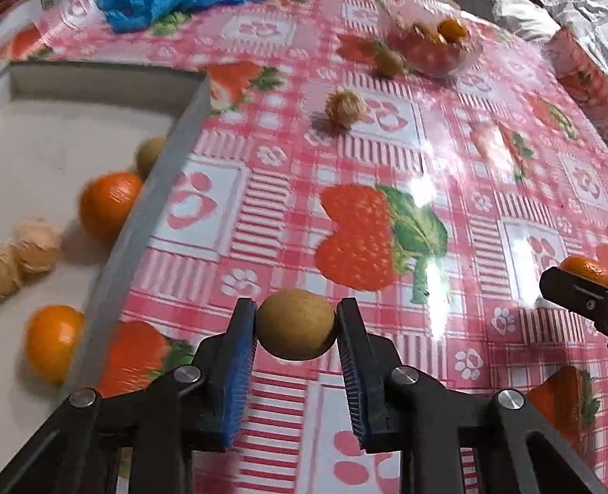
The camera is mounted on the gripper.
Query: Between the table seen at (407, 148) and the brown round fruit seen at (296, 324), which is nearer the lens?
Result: brown round fruit
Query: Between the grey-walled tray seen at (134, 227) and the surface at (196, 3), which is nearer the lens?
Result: grey-walled tray seen at (134, 227)
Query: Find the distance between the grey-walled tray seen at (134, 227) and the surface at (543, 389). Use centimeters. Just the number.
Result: 24.4
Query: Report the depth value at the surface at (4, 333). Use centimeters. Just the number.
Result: 13.0
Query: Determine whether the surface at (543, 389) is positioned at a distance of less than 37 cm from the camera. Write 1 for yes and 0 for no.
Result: 1
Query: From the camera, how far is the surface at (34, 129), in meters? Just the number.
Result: 0.202
